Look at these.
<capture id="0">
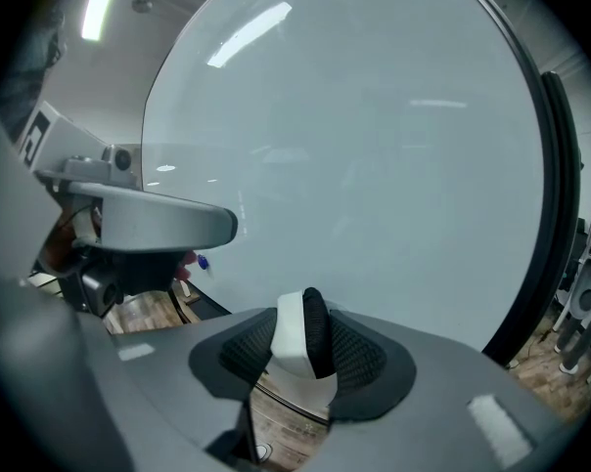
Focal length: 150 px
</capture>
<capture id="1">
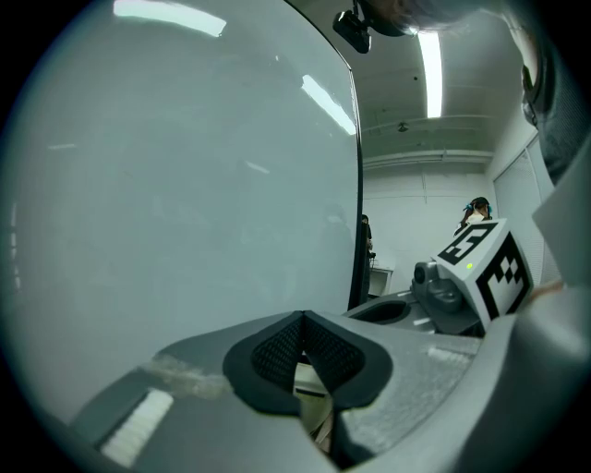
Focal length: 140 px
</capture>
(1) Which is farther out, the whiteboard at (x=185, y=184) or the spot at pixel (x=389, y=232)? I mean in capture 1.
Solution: The spot at pixel (x=389, y=232)
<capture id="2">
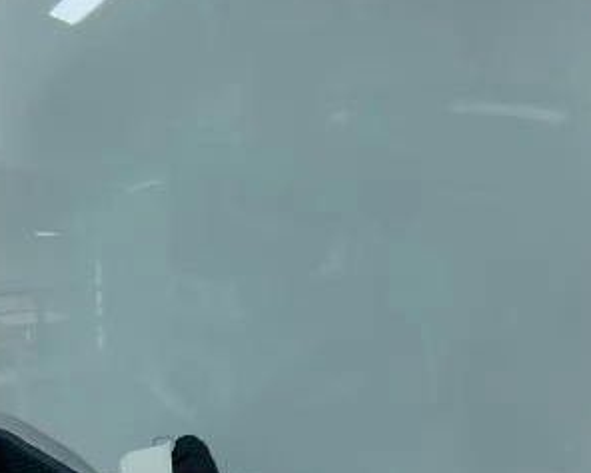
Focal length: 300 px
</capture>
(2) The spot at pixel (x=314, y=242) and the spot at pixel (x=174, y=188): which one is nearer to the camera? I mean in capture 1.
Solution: The spot at pixel (x=174, y=188)
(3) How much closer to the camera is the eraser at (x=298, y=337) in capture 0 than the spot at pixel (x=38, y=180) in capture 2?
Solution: 14.9 cm
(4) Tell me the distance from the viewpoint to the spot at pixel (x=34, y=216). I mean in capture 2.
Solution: 23.8 cm
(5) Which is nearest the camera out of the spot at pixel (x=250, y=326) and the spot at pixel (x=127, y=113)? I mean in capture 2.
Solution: The spot at pixel (x=250, y=326)
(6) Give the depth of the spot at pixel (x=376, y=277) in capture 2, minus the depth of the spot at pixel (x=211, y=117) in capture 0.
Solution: -5.0 cm
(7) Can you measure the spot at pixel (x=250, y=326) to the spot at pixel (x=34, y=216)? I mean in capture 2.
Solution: 25.7 cm
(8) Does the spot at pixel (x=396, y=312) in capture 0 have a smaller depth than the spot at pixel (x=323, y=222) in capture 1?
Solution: Yes
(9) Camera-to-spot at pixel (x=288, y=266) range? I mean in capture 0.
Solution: 17.5 cm
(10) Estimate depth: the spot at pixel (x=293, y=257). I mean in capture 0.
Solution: 16.8 cm
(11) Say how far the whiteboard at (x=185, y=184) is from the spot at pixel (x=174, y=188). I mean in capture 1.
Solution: 1.0 cm
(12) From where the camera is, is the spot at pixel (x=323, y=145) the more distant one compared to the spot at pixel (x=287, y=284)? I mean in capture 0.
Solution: No
